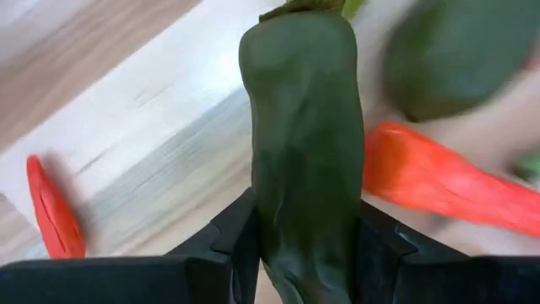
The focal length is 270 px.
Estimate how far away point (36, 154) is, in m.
0.141
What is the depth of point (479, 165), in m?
0.154
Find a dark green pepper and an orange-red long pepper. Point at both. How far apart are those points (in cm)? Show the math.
Dark green pepper: at (297, 46), depth ≈ 7.3 cm
Orange-red long pepper: at (56, 220), depth ≈ 13.6 cm
Gap across the image ≈ 13.0 cm
Depth gap = 13.6 - 7.3 = 6.3 cm
Straight-line distance = √(gap across the image² + depth gap²) = √(13.0² + 6.3²) = 14.4 cm
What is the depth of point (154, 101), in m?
0.141
